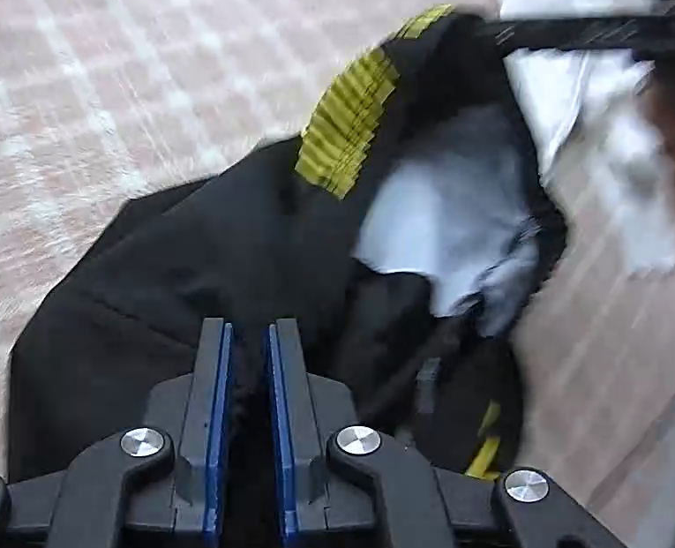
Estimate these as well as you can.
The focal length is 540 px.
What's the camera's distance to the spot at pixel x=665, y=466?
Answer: 32.5 cm
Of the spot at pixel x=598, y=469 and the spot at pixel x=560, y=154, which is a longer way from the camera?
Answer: the spot at pixel x=560, y=154
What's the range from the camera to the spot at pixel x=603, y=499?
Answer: 28.3 cm
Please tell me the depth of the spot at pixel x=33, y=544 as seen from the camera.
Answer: 5.7 cm
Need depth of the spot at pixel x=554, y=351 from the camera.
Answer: 30.5 cm
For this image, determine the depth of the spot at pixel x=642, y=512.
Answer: 29.8 cm
